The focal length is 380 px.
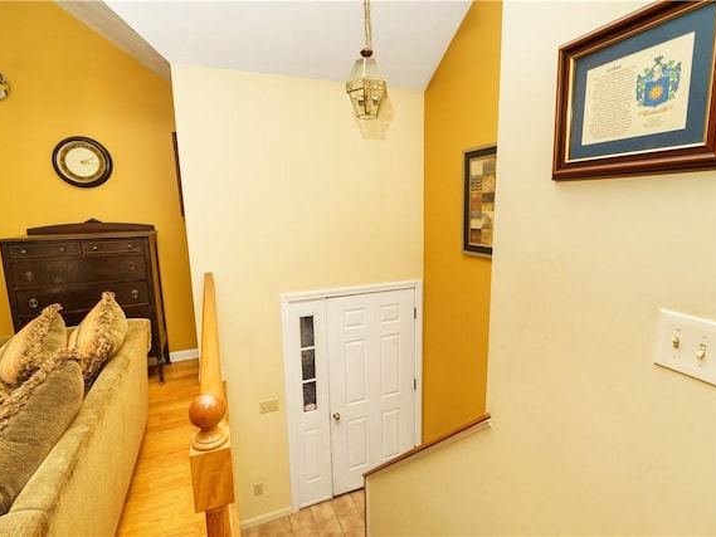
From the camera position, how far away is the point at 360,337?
3.54 m

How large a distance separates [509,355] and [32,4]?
4.34m

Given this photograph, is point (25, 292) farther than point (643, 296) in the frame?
Yes

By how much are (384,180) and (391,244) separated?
1.89 feet

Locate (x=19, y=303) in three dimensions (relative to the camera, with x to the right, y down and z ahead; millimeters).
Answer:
(-2294, 239, 2678)

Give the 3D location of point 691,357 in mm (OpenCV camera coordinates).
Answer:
(648, 173, 722)

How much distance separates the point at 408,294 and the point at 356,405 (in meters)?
1.16

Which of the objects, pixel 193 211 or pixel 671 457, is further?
pixel 193 211

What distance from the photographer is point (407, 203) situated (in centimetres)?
347

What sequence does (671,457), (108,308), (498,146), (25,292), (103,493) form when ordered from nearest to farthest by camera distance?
(671,457), (498,146), (103,493), (108,308), (25,292)

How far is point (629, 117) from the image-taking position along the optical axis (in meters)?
0.80

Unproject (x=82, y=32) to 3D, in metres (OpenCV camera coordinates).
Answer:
(-2.28, -1.97, 3.26)

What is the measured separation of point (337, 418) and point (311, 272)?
1405 millimetres

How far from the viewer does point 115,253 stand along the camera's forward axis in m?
2.77

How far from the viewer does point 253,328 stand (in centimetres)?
316

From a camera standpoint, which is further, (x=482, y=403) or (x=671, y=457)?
(x=482, y=403)

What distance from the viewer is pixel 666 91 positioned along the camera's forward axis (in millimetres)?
735

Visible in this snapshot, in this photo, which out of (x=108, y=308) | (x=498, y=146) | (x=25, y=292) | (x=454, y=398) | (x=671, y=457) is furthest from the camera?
(x=454, y=398)

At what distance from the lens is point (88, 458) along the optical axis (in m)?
1.30

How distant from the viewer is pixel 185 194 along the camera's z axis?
9.28 feet

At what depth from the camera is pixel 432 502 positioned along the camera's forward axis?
65.6 inches

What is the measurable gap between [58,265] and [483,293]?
2991mm

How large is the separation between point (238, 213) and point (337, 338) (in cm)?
138
